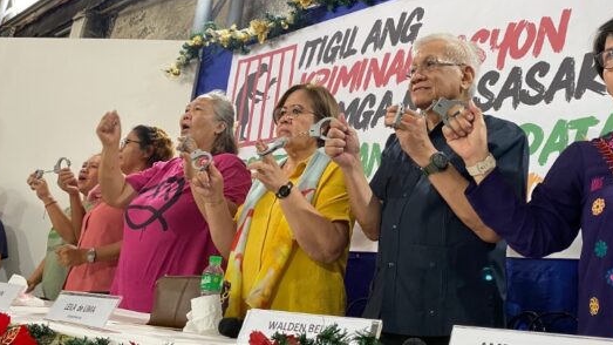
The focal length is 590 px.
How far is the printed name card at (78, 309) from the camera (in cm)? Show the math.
Opposite edges: (52, 304), (113, 312)
True size ≈ 13.3 cm
Apparent size = √((113 − 52)² + (312 − 304)²) = 62 px
Distance from the camera = focal length × true size / apparent size = 590 × 13.3 / 62 = 126.6 cm
